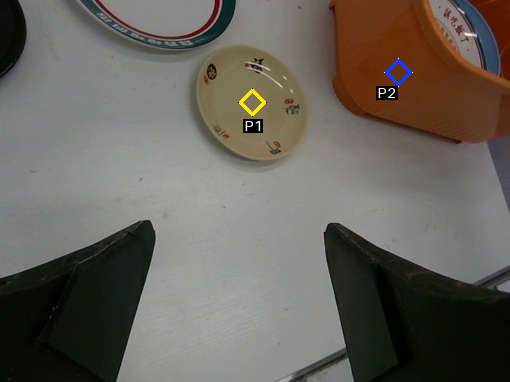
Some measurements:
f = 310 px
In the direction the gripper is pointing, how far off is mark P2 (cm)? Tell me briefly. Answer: About 26.5 cm along the axis.
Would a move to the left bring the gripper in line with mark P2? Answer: no
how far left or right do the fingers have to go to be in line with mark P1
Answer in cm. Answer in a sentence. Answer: That's 0.8 cm right.
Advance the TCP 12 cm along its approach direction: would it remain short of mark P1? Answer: yes
